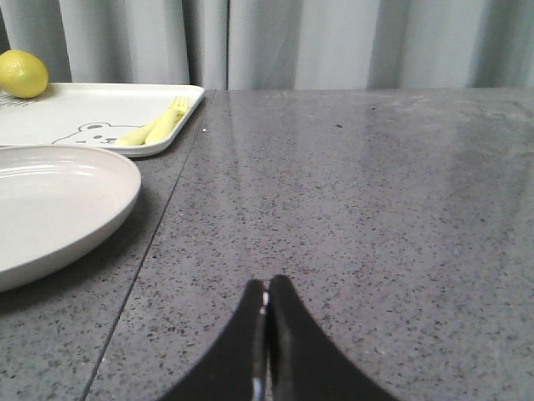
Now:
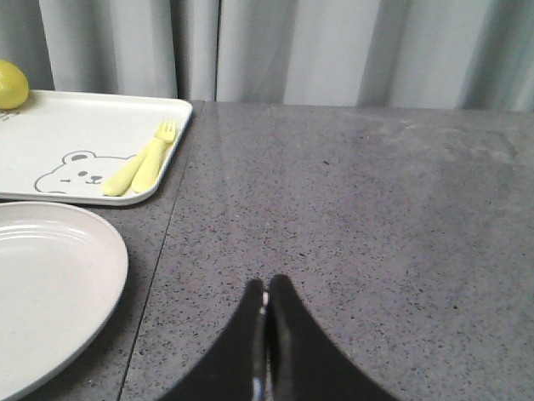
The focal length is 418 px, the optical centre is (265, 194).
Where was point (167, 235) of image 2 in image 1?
[180, 177]
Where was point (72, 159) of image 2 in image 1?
[88, 128]
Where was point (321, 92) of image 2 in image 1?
[331, 77]
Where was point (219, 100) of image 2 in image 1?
[231, 88]
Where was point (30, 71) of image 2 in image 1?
[49, 67]
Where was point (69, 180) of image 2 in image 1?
[84, 141]
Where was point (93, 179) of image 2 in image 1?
[107, 140]
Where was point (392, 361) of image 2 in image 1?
[418, 259]
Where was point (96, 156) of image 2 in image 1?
[111, 125]
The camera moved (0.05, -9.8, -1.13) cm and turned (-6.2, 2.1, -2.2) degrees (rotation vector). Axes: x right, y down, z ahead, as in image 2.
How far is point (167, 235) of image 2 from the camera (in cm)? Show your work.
Match in image 1: (180, 177)
Lens distortion: small
Without the rotation = (180, 177) rotated by (6.2, -2.1, 2.2) degrees = (165, 127)
Shift in y = 127 - 235 = -108 px
Pixels from centre = 127 - 194 = -67 px
Depth = (focal length * move down - pixels from centre * move ahead) / shift = (418 * (-9.8) - (-67) * (-1.13)) / (-108) = (-4096.4 - 75.71) / (-108) = -4172.11 / (-108) = 38.6 cm
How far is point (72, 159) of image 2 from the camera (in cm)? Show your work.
Match in image 1: (88, 128)
Lens distortion: small
Without the rotation = (88, 128) rotated by (6.2, -2.1, 2.2) degrees = (69, 72)
Shift in y = 72 - 159 = -87 px
Pixels from centre = 72 - 194 = -122 px
Depth = (focal length * move down - pixels from centre * move ahead) / shift = (418 * (-9.8) - (-122) * (-1.13)) / (-87) = (-4096.4 - 137.86) / (-87) = -4234.26 / (-87) = 48.7 cm
